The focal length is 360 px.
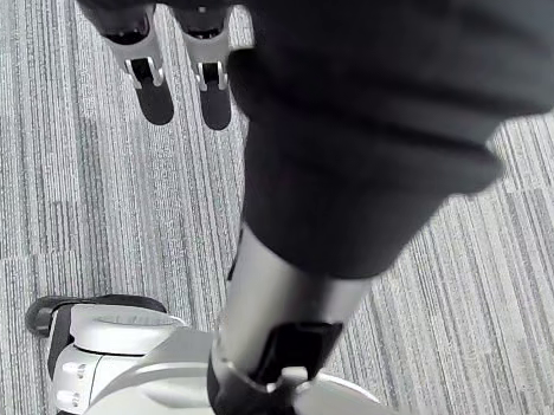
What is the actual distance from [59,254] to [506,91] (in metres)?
0.62

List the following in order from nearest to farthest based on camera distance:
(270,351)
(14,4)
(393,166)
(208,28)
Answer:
(393,166)
(270,351)
(208,28)
(14,4)

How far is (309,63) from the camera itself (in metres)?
0.05

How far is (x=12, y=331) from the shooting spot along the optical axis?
50.6cm

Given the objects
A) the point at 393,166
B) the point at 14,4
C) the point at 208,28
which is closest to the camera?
the point at 393,166

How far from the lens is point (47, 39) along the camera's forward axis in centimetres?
58.0

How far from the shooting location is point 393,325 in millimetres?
744

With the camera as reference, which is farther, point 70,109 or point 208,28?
point 70,109

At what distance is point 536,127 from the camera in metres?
1.09

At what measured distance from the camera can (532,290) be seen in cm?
93.1

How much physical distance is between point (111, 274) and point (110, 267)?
1.1cm

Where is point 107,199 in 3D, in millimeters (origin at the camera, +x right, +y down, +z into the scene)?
(-279, -14, 578)

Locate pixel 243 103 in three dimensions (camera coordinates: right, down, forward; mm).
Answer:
(-6, -18, 61)

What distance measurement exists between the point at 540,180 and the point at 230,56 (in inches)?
48.32

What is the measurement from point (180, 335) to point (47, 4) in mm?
653

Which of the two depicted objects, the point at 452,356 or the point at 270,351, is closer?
the point at 270,351

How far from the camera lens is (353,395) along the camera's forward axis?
160 millimetres

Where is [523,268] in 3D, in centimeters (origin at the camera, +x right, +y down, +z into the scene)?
(60.9, 14.9, 93.5)

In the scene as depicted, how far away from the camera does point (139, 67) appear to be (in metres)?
0.13

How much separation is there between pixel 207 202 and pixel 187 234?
0.221 feet

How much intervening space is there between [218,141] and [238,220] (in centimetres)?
15.5

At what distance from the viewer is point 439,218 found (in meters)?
0.85

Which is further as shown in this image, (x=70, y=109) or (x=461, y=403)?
(x=461, y=403)
